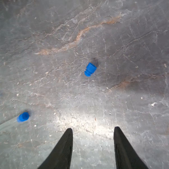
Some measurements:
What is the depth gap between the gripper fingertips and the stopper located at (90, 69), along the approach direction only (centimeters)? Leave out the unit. 9.0
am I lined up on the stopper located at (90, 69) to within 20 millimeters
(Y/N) N
